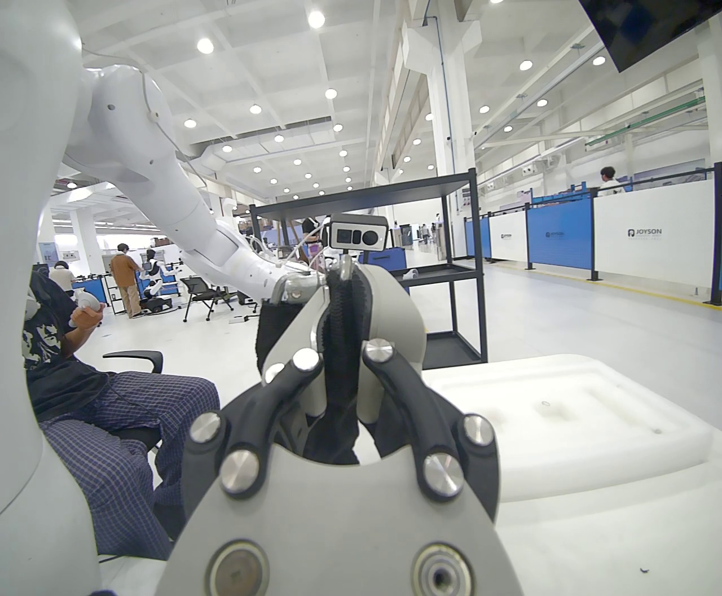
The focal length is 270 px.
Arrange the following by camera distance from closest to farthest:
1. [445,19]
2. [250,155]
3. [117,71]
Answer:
[117,71]
[445,19]
[250,155]

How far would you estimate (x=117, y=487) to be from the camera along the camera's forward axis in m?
0.505

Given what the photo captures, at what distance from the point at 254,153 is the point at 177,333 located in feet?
14.948

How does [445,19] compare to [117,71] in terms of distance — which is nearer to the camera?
[117,71]

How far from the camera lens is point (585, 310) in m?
2.247

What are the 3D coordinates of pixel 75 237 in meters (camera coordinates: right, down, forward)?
(-5.631, -1.067, 5.356)

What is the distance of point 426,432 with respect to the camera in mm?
67

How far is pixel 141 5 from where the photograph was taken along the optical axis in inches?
113.65

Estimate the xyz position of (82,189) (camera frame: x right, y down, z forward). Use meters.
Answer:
(-5.216, -1.960, 5.061)

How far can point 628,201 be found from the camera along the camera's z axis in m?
2.497

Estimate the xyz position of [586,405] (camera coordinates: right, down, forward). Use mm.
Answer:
(339, 165, 357)

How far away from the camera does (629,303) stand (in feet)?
7.339

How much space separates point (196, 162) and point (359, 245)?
6.933 metres

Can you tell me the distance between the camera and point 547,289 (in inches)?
118.64

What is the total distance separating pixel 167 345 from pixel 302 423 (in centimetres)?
324.7

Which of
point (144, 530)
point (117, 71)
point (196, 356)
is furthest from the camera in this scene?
point (196, 356)

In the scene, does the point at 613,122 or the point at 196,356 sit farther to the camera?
the point at 613,122

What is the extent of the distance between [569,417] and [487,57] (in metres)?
5.316

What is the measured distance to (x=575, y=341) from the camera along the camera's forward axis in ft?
5.756

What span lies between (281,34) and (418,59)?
78.06 inches

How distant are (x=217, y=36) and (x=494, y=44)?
3885 millimetres

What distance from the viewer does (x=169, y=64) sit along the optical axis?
3.775m

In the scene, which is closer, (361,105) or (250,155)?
(361,105)
